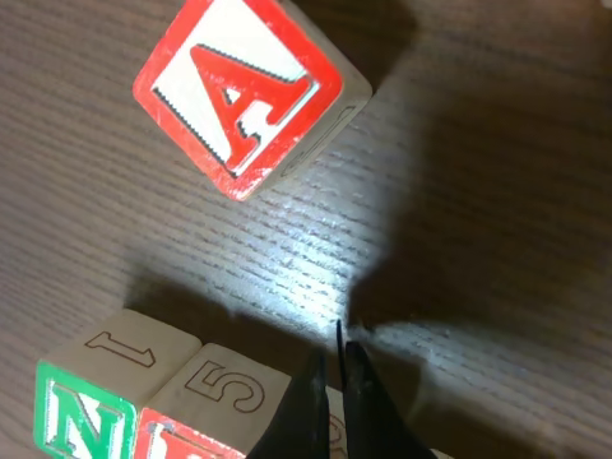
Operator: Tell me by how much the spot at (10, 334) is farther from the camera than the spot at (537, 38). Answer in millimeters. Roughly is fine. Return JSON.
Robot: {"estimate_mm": 69}
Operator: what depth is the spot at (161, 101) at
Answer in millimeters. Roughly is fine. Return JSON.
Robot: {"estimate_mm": 75}
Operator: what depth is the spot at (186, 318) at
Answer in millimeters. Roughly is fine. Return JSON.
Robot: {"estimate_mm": 125}
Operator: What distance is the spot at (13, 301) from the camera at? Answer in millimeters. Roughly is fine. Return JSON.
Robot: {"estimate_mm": 145}
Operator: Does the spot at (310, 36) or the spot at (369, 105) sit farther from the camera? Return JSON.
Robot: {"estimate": "spot at (369, 105)"}
